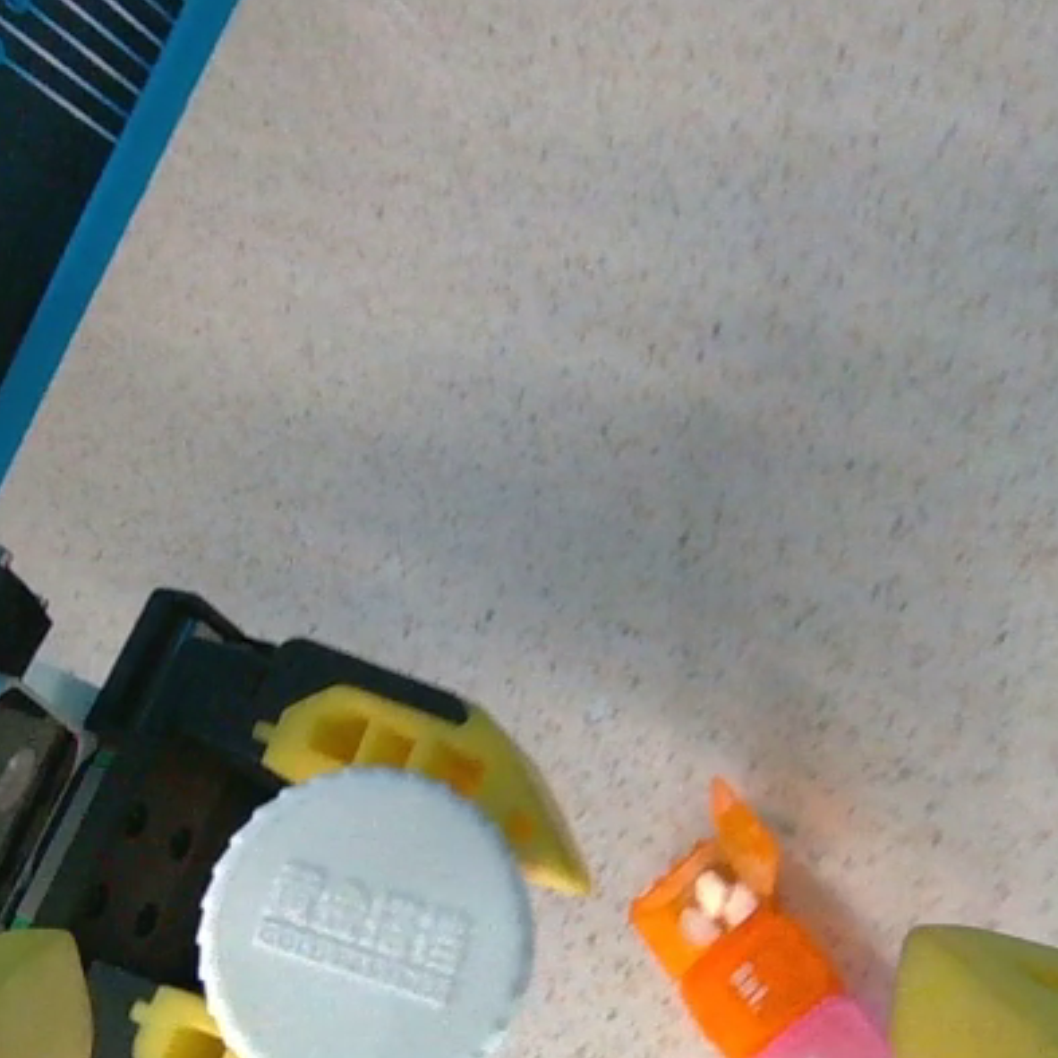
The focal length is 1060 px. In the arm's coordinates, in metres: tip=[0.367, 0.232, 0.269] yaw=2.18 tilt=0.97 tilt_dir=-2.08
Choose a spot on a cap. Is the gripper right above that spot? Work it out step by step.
Cap: pixel (369, 914)
Going straight down, the gripper lands at: (975, 989)
Offset right in the image ≈ -0.030 m
Offset up in the image ≈ 0.008 m
Image right, in the arm's axes = (cos(yaw), sin(yaw)) = (cos(2.18), sin(2.18)) = (-0.572, 0.820)
Image up, in the arm's axes = (-sin(yaw), cos(yaw)) = (-0.820, -0.572)
Move = offset right · image right + offset up · image up = -0.030 · (-0.572, 0.820) + 0.008 · (-0.820, -0.572) = (0.011, -0.029) m
Target = tip + move = (0.367, 0.232) + (0.011, -0.029) = (0.378, 0.203) m
Length of the move = √(0.011² + (-0.029)²) = 0.031 m
Lined up (within 0.02 m)? 0.031 ≥ 0.02, so no
